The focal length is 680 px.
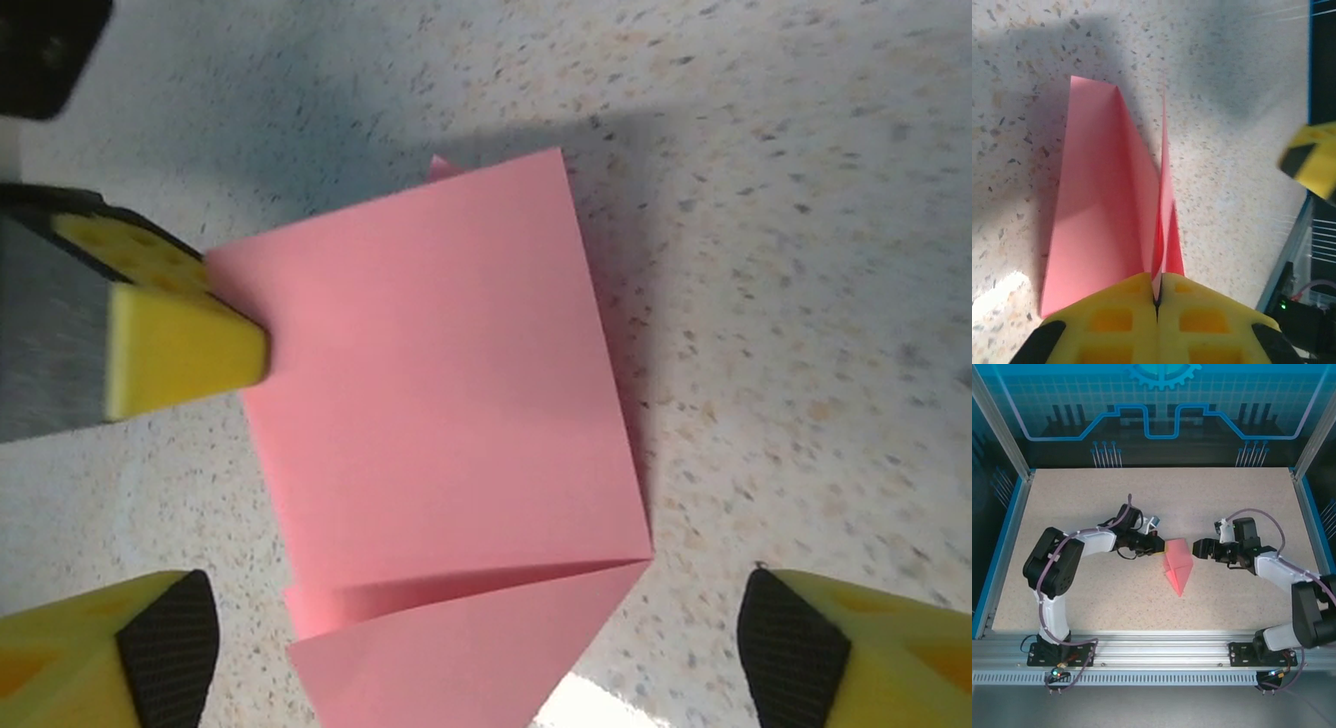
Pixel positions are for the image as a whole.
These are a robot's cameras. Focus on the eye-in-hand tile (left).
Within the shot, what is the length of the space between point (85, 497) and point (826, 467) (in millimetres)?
397

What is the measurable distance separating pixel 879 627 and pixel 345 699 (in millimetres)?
151

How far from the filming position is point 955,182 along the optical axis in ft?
0.440

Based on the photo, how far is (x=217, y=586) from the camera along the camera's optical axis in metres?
0.287

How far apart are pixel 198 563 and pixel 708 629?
23.2 centimetres

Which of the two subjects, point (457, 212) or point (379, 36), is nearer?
point (457, 212)

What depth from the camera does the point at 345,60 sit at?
27.0cm

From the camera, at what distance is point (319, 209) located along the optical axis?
0.885 feet

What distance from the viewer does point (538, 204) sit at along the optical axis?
6.26 inches

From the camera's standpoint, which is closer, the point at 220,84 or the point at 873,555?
the point at 873,555

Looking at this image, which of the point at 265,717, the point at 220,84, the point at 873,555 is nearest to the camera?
the point at 873,555

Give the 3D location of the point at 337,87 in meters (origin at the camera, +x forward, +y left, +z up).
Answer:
(0.271, 0.061, 0.113)

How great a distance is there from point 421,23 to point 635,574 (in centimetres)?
20.2

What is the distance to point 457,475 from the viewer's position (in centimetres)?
17.3

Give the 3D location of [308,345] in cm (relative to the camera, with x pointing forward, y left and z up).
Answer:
(17.5, 4.6, 0.5)

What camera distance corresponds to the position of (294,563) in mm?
186

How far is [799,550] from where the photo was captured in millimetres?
145
